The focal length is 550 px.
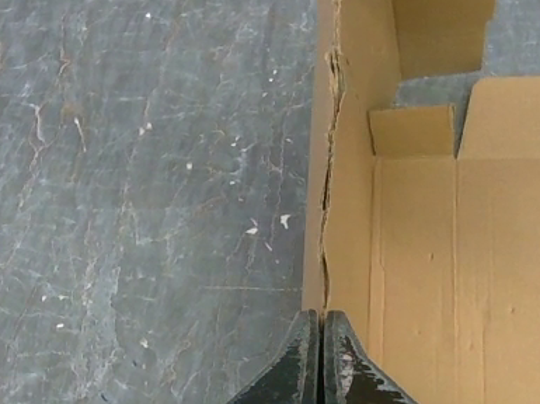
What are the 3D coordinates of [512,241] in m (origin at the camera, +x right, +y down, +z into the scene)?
(0.164, 0.027, 0.355)

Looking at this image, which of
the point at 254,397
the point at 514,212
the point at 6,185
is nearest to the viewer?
the point at 254,397

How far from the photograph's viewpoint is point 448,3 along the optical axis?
1.110 ft

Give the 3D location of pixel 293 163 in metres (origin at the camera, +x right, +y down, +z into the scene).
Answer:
(0.019, -0.028, 0.414)

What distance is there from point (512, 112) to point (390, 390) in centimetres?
35.1

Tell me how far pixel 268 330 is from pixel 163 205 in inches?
5.03

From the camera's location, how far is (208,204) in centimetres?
41.9

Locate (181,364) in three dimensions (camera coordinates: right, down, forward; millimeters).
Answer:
(-61, 113, 380)

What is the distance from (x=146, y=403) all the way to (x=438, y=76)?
31.8 centimetres

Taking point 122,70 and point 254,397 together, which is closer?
point 254,397

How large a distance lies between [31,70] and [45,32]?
38mm

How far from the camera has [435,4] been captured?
0.34m

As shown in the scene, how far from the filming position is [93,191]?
0.45 m

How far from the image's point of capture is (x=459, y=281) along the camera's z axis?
0.35 metres

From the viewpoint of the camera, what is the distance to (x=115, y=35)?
0.50 meters

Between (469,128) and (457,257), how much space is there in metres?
0.10

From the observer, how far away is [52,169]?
463 mm

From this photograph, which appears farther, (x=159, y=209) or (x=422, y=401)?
(x=159, y=209)

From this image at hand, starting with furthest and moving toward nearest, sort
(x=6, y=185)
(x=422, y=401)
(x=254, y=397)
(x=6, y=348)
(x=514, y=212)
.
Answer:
(x=6, y=185), (x=6, y=348), (x=514, y=212), (x=422, y=401), (x=254, y=397)

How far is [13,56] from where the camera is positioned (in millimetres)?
514

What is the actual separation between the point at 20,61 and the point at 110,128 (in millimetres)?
118

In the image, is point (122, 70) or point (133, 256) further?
point (122, 70)

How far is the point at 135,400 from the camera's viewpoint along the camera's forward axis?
0.38 m
